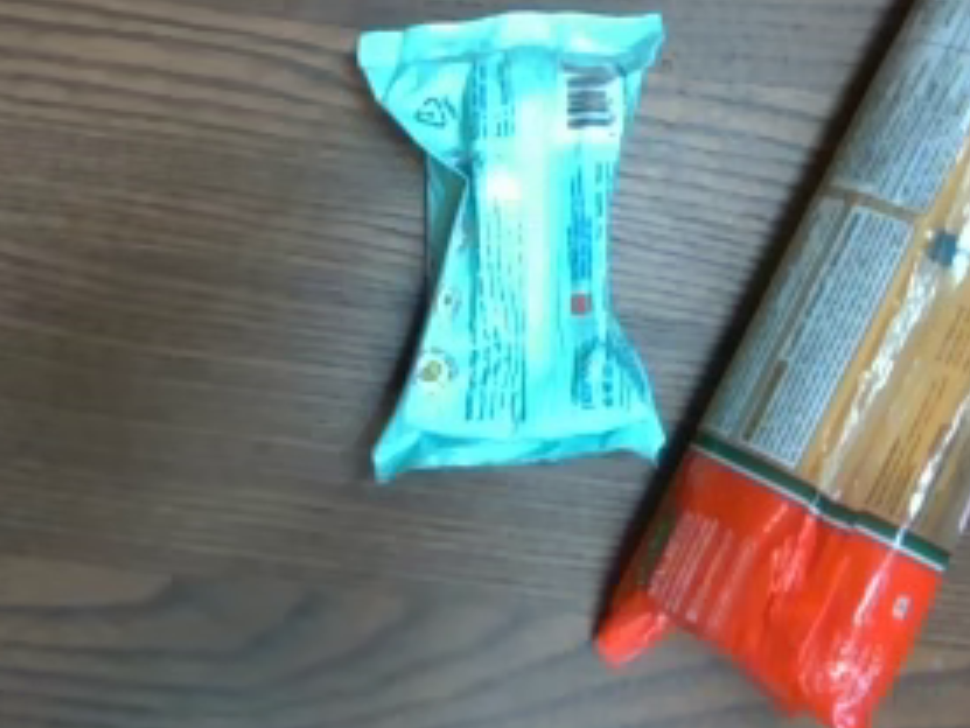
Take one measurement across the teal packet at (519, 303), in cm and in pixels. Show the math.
Real size: about 12.3 cm
Edges: (510, 16), (525, 460)
Size in pixels = sqrt((525 - 510)^2 + (460 - 16)^2) = 444 px
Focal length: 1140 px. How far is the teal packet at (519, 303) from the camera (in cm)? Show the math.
Depth = focal length * real size / size in pixels = 1140 * 12.3 / 444 = 31.6 cm
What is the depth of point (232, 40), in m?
0.325
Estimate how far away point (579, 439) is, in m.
0.309
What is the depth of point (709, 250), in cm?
34.3
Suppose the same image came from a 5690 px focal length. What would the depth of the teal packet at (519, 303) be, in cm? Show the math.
Depth = focal length * real size / size in pixels = 5690 * 12.3 / 444 = 157.6 cm
